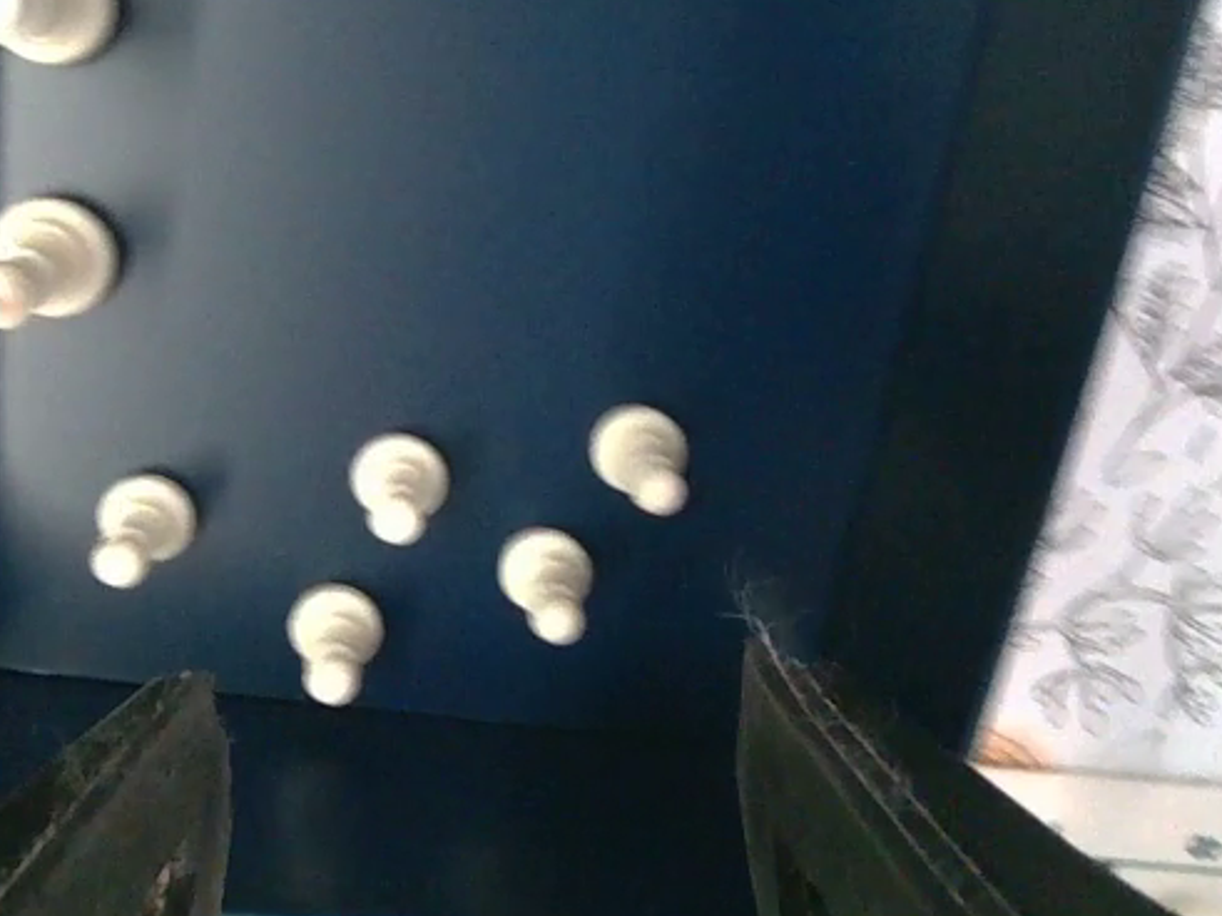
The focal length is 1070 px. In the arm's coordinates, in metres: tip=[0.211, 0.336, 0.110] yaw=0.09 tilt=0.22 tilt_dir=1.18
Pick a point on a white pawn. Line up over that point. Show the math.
White pawn: at (543, 566)
Where the gripper would land: (457, 405)
Offset right in the image ~ 0.014 m
Offset up in the image ~ -0.029 m
Image right, in the arm's axes = (cos(yaw), sin(yaw)) = (cos(0.09), sin(0.09)) = (0.996, 0.090)
Image up, in the arm's axes = (-sin(yaw), cos(yaw)) = (-0.090, 0.996)
Move = offset right * image right + offset up * image up = 0.014 * (0.996, 0.090) + (-0.029) * (-0.090, 0.996) = (0.017, -0.028) m
Target = tip + move = (0.211, 0.336) + (0.017, -0.028) = (0.228, 0.308) m
Length of the move = sqrt(0.017**2 + (-0.028)**2) = 0.033 m
Already lined up (within 0.02 m)? 0.033 >= 0.02, so no
